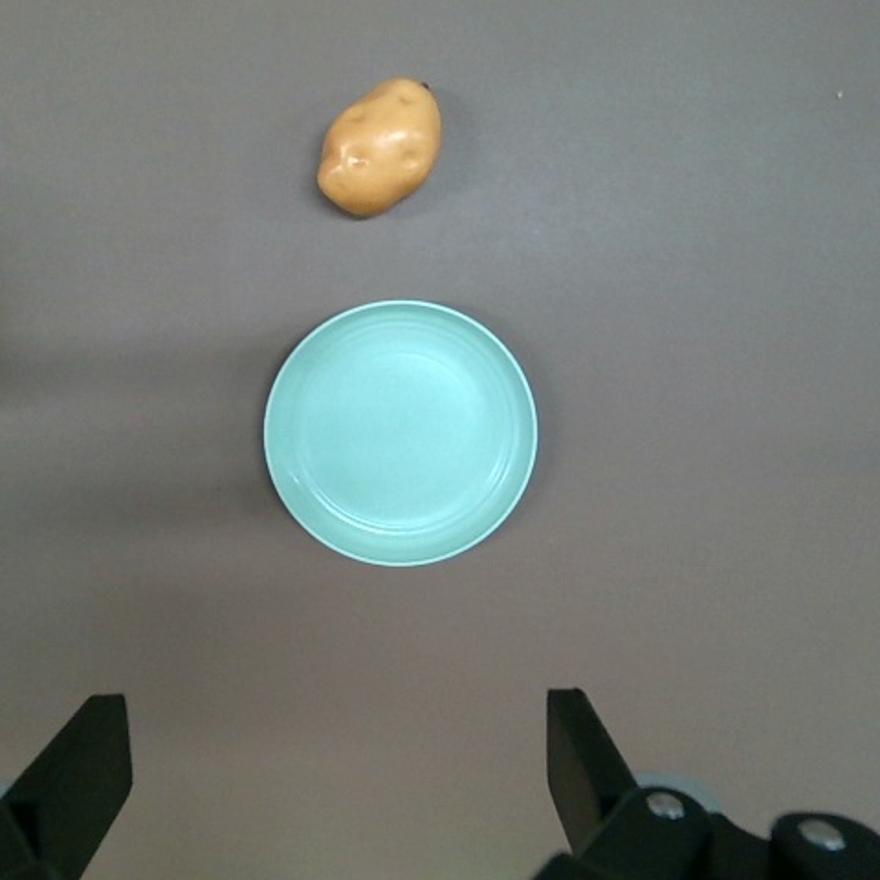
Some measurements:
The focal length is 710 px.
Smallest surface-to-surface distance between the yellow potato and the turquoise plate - 60 mm
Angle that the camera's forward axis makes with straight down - 14 deg
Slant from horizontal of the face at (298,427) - 11 deg
